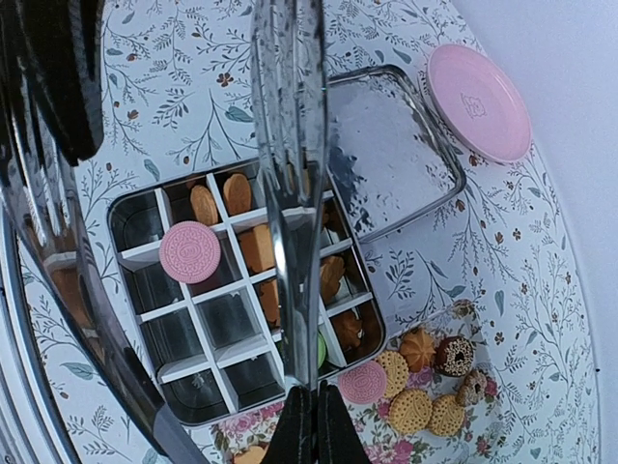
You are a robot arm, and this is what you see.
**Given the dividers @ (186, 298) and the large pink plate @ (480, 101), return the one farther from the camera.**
large pink plate

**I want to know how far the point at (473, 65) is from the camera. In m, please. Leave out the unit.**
0.428

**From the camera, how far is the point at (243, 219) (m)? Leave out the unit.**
0.244

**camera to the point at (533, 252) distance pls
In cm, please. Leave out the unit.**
39.1

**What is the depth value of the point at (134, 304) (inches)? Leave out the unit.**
8.3

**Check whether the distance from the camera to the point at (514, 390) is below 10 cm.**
No

